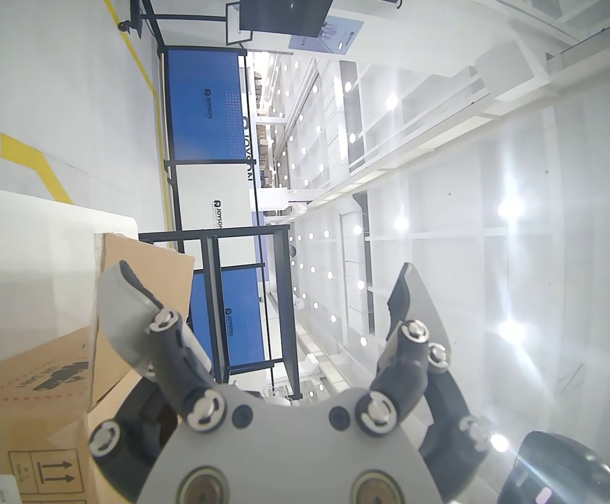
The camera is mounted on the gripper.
For my depth test, please say which of the surface at (228,65) and the surface at (128,210) is the farther object. The surface at (228,65), I'd say.
What is the depth value of the surface at (155,126) (meters)? Roughly 2.52 metres.
Which is further into the scene, the surface at (166,38) or the surface at (98,61)? The surface at (166,38) lies farther out.
Report the point-to-point distance between the surface at (98,61) and the surface at (155,126). Answer in meters. Just about 1.15 metres.
